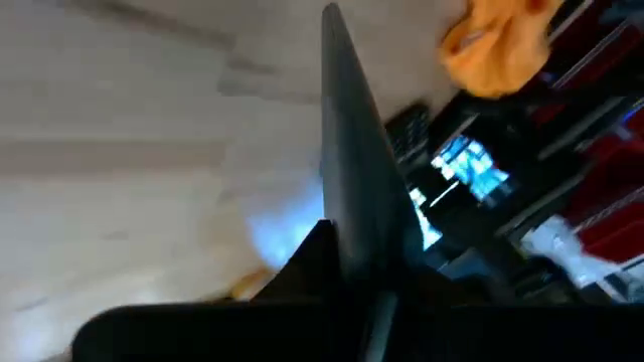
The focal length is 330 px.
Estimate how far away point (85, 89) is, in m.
0.169
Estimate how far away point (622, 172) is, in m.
1.698
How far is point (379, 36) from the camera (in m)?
0.282
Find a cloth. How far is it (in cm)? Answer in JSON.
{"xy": [493, 51], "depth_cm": 33.6}
